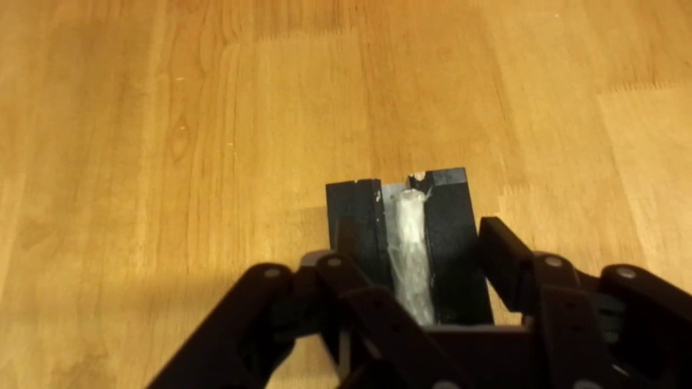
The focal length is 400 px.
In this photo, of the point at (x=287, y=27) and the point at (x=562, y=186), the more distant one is the point at (x=287, y=27).
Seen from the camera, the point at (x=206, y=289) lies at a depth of two hundred thirty-seven millimetres.
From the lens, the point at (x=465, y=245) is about one hundred eighty millimetres away.
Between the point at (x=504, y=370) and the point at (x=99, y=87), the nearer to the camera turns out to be the point at (x=504, y=370).
